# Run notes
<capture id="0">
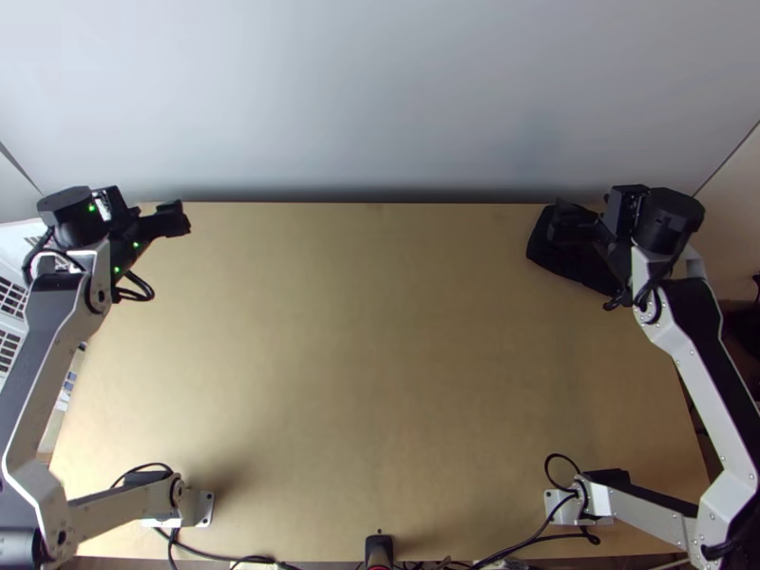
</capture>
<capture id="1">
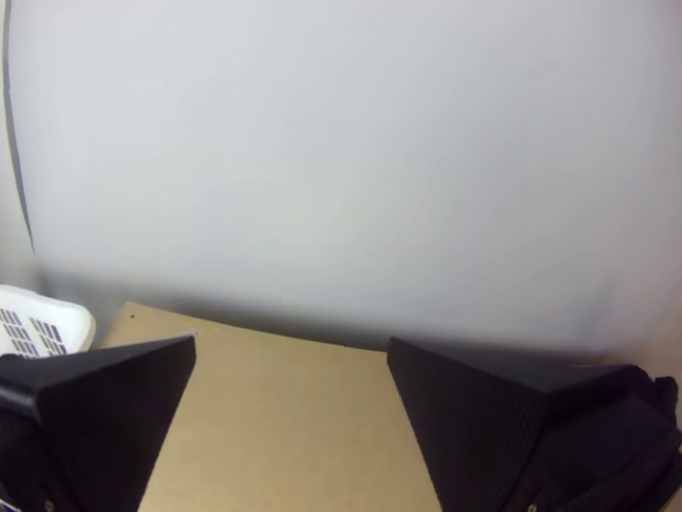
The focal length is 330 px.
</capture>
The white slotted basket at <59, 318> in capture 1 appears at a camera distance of 36.0 cm.
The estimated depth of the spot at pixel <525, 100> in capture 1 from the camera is 38.6 cm.
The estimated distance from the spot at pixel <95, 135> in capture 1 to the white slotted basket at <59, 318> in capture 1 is 30.8 cm.
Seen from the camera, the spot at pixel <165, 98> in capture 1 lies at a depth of 39.0 cm.
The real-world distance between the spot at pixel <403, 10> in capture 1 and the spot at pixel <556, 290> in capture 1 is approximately 56.9 cm.
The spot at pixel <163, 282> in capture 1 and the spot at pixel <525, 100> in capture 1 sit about 69.3 cm from each other.
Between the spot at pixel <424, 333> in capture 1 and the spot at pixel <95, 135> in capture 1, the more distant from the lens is the spot at pixel <424, 333> in capture 1.
